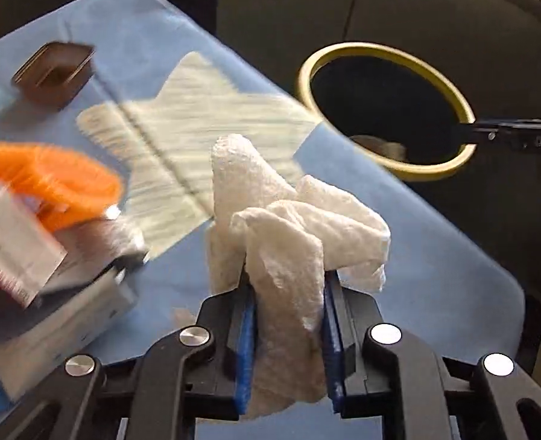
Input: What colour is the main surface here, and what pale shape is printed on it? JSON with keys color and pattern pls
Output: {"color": "blue", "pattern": "star"}
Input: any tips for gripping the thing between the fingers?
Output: It's soft and crumpled, so close gently and keep a steady hold so it doesn't tear or slip out.
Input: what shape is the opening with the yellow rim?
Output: The opening is round.
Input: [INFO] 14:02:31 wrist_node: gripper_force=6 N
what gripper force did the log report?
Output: The log reported a gripper force of 6 N.
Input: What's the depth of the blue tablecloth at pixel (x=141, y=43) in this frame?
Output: 340mm
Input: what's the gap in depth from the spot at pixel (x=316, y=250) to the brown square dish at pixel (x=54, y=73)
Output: 192mm
